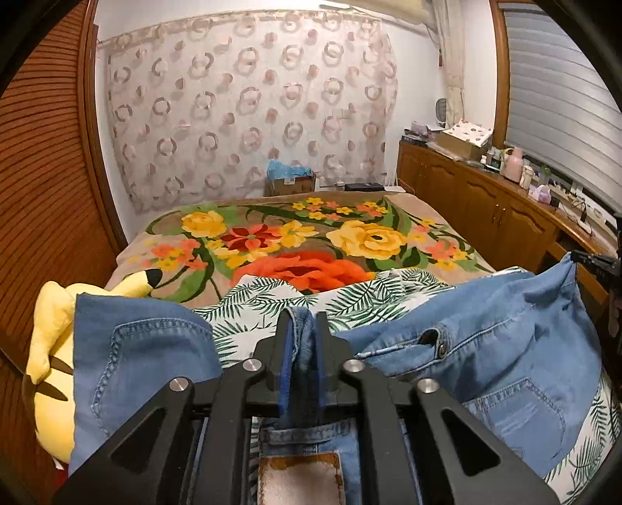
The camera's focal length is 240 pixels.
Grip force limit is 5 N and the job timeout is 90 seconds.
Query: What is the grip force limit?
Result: 5 N
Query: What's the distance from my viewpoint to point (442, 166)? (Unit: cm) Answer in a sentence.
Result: From the lens, point (442, 166) is about 143 centimeters away.
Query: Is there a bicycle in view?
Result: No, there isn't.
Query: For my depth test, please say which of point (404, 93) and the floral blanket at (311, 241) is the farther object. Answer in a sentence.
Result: Of point (404, 93) and the floral blanket at (311, 241), the one sitting further away is point (404, 93).
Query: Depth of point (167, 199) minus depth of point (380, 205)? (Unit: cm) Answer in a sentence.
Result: Along the depth axis, point (167, 199) lies beyond point (380, 205) by 45 centimeters.
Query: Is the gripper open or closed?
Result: The gripper looks closed or nearly closed.
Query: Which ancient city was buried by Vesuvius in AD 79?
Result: Pompeii
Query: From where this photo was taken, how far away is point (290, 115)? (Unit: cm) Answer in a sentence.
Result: From the look of it, point (290, 115) is 150 centimeters from the camera.
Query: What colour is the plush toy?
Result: The plush toy is mostly yellow.
